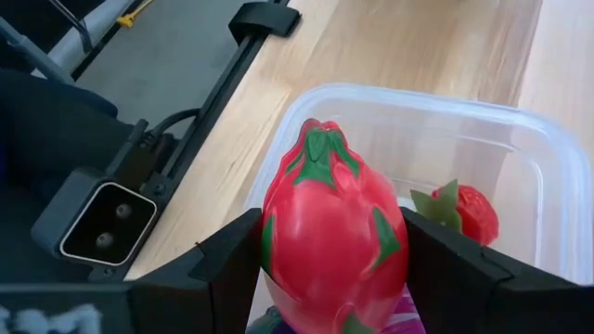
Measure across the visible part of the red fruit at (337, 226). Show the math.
Actual size ≈ 4.3 cm
Endpoints: (261, 226), (405, 226)
Size in pixels = 405 − 261 = 144 px
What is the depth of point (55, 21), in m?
1.574
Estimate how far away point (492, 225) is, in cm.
12.3
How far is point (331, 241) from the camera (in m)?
0.079
